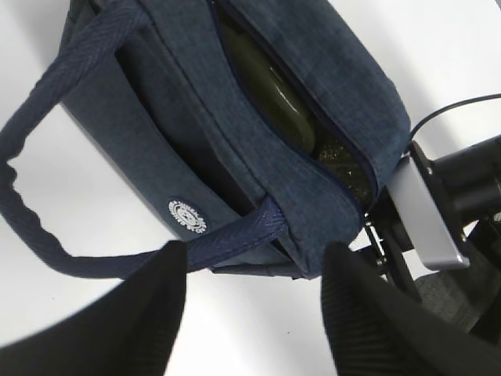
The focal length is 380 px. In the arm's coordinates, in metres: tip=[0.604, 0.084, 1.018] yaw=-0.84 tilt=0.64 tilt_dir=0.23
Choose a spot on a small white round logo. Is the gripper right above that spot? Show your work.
Small white round logo: pixel (180, 207)
Spot straight below the gripper: (206, 265)
Error right in the image ≈ 0.003 m
Error up in the image ≈ 0.036 m
Image right, in the arm's axes = (cos(yaw), sin(yaw)) = (cos(-0.84), sin(-0.84)) = (0.667, -0.745)
Image up, in the arm's axes = (-sin(yaw), cos(yaw)) = (0.745, 0.667)
Move = error right * image right + error up * image up = 0.003 * (0.667, -0.745) + 0.036 * (0.745, 0.667) = (0.029, 0.022) m
Target = tip + move = (0.604, 0.084) + (0.029, 0.022) = (0.633, 0.106) m
Length of the move = sqrt(0.029^2 + 0.022^2) = 0.036 m
Lined up (within 0.02 m)? 0.036 >= 0.02, so no
